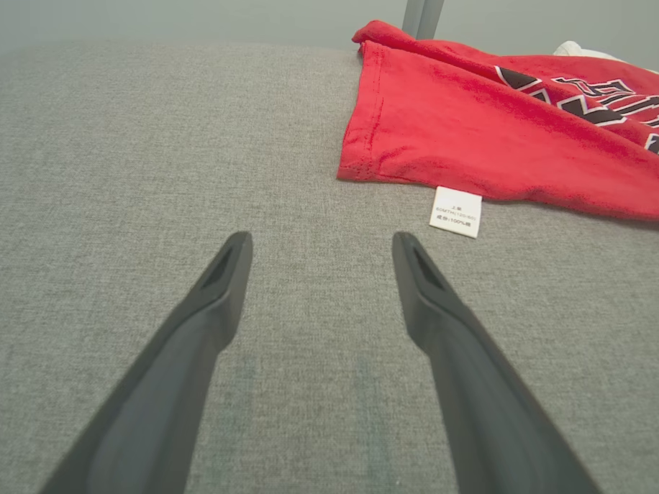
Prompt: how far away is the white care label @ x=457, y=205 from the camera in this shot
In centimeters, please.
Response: about 20.1 centimeters

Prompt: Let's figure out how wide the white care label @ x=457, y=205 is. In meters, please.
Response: about 0.027 meters

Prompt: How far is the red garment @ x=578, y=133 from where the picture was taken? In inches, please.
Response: about 9.8 inches

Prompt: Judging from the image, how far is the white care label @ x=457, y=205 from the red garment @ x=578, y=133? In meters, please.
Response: about 0.133 meters

